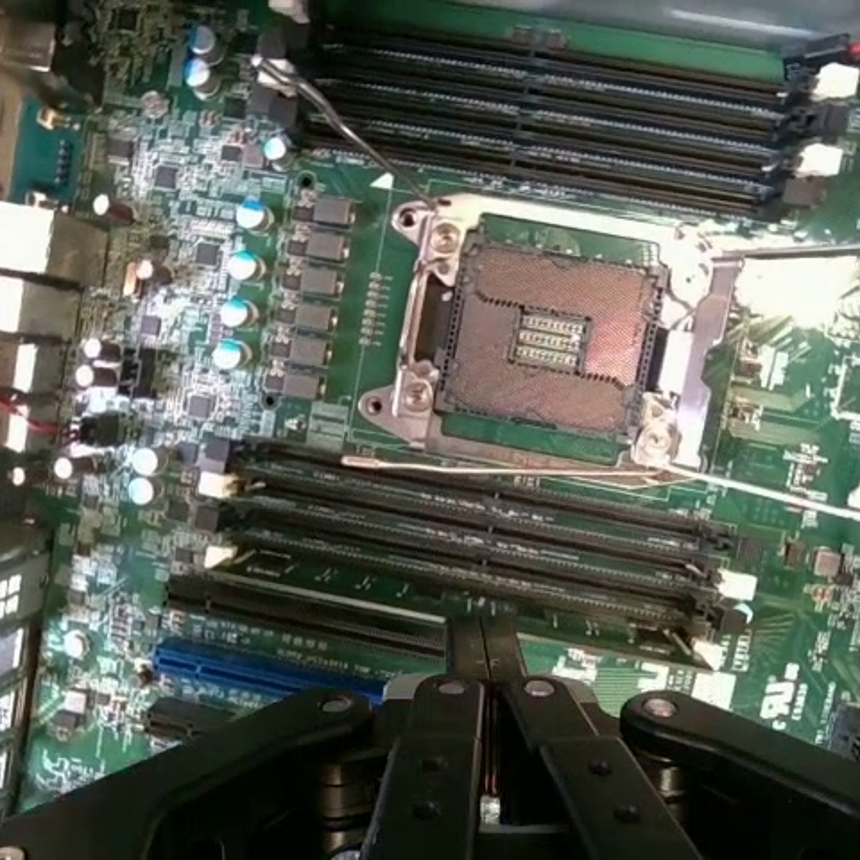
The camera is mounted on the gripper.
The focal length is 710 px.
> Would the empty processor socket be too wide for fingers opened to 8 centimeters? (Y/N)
N
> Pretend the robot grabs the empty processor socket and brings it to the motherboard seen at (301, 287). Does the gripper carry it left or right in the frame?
left
